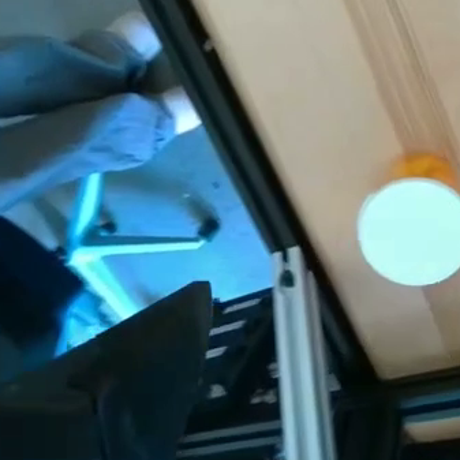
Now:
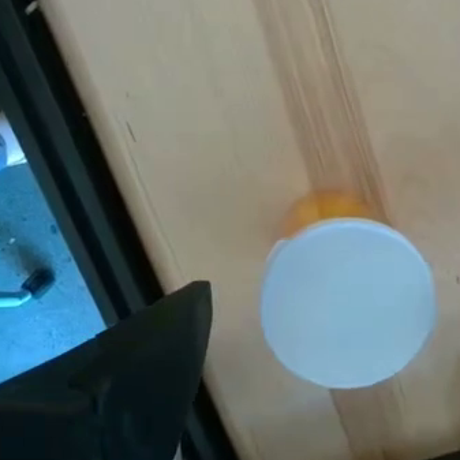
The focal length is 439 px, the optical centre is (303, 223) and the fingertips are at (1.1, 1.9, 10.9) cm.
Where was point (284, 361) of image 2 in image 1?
[378, 269]
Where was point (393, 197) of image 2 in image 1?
out of view
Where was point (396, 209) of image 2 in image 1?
out of view
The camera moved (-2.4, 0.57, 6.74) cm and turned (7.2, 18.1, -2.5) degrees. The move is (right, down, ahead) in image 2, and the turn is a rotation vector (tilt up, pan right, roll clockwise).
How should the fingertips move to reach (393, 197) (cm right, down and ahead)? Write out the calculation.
Same point in image 1: out of view, so can't triangulate
Depth by eye: about 16.6 cm
Right of the camera = (x - centre x) * depth / focal length = (393 - 303) * 16.6 / 439 = 3.4 cm
Down from the camera = (y - centre y) * depth / focal length = (197 - 223) * 16.6 / 439 = -1.0 cm
Offset = (right, down, depth) - fingertips = (3.4, -1.0, 16.6) - (1.1, 1.9, 10.9) = (2.3, -2.9, 5.7) cm
Between the fingers? no
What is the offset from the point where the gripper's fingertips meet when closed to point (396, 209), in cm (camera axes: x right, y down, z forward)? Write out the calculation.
Same point in image 1: out of view, so can't triangulate
Depth by eye: about 16.7 cm
Right of the camera = (x - centre x) * depth / focal length = (396 - 303) * 16.7 / 439 = 3.5 cm
Down from the camera = (y - centre y) * depth / focal length = (209 - 223) * 16.7 / 439 = -0.5 cm
Offset = (right, down, depth) - fingertips = (3.5, -0.5, 16.7) - (1.1, 1.9, 10.9) = (2.4, -2.4, 5.8) cm
Between the fingers? no
